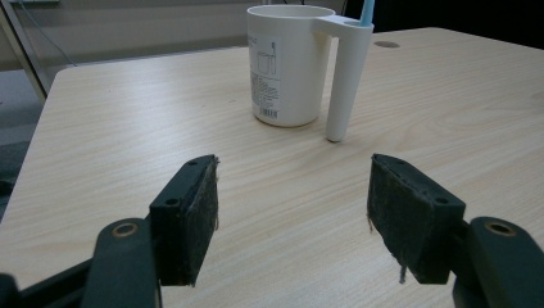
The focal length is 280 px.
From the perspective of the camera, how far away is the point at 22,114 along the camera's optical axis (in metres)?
1.272

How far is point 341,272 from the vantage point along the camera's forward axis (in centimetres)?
14.8

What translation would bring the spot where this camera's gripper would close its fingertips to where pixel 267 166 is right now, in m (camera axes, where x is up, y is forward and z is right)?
(-0.002, 0.106, -0.013)

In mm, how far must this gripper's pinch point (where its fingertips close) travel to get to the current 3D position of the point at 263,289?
67

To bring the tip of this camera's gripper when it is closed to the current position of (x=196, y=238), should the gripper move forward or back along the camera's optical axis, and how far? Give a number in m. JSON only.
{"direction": "back", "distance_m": 0.036}

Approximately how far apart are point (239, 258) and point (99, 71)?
364 millimetres

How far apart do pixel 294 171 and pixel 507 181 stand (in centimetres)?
16.3

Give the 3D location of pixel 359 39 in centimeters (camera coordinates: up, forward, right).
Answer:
(8.0, 19.3, 6.1)

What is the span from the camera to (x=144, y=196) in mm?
188

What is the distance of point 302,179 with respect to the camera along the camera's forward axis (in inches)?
8.19

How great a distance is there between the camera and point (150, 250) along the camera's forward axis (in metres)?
0.059

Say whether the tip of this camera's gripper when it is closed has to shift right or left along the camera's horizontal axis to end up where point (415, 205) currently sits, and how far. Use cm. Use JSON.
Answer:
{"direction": "right", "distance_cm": 2.9}

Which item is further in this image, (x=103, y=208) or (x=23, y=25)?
(x=23, y=25)

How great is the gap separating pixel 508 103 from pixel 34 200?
0.472 meters

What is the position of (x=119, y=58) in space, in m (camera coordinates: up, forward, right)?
(0.493, 1.424, -0.783)

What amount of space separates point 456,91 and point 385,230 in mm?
346

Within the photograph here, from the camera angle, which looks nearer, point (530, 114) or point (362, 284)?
point (362, 284)

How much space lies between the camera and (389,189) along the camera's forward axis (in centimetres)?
8.7

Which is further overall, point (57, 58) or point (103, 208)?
point (57, 58)

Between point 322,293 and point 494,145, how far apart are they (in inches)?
8.85

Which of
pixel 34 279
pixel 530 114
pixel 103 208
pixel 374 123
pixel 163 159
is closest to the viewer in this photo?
pixel 34 279

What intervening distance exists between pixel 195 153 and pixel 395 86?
0.274m

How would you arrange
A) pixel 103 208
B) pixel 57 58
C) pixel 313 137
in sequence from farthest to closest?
pixel 57 58 → pixel 313 137 → pixel 103 208

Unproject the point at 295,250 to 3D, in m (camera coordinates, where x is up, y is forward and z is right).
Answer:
(-0.055, 0.157, 0.013)

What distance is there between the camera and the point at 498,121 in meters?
0.292

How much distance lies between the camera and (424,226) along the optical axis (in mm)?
70

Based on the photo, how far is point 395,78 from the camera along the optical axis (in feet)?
1.263
